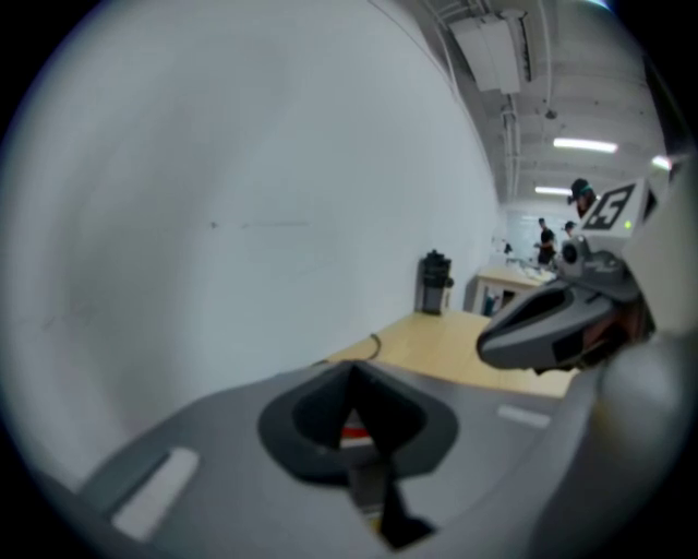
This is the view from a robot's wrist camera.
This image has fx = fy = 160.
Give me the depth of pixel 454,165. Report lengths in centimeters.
Around 63.2 centimeters.
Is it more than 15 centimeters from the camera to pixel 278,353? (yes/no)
Yes.
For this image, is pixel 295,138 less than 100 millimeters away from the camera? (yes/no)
No.
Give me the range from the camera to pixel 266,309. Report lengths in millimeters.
Around 216 millimeters.
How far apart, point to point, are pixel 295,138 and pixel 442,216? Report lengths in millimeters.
Around 583 millimeters.
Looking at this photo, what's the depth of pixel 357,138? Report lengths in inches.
Around 10.5 inches.
